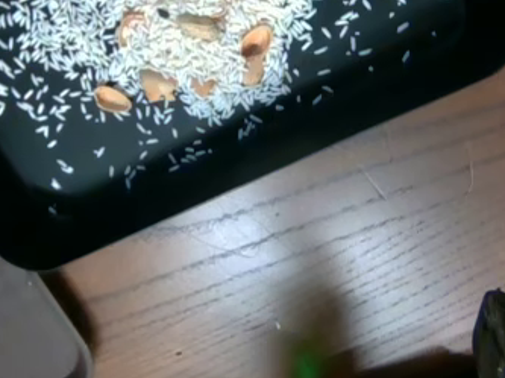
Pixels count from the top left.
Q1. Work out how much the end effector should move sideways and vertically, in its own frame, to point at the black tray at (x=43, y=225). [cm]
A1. 10.6 cm left and 8.4 cm down.

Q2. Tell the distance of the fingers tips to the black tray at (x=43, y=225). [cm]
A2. 21.5 cm.

